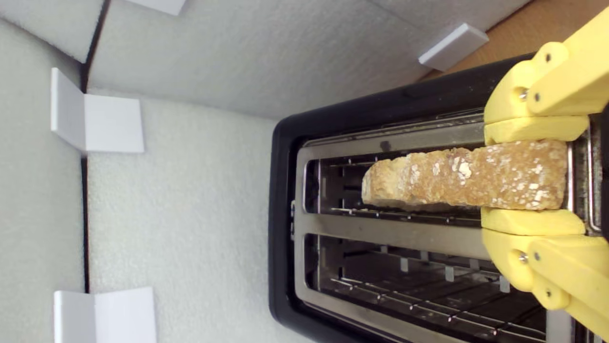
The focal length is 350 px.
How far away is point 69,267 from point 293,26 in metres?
0.344

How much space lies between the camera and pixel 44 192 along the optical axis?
32.8 centimetres

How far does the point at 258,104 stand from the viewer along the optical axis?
1.782 ft

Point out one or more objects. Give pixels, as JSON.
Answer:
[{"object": "toaster", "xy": [285, 199]}, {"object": "bread", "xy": [468, 178]}]

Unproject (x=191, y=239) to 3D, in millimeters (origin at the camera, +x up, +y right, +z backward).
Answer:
(-71, -127, -438)

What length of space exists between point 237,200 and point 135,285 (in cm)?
16.9

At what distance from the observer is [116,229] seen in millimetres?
394

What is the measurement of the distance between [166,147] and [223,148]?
83 millimetres

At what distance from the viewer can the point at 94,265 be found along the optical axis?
36.9 cm

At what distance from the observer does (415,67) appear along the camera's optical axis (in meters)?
0.534

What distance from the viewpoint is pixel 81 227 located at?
36.5 cm

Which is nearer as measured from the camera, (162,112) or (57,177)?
(57,177)

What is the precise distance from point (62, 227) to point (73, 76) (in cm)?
18.7

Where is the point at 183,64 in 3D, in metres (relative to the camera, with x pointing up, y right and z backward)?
(0.145, -0.136, -0.437)

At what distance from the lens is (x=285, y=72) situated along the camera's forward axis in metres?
0.485

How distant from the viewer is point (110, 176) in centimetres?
41.3
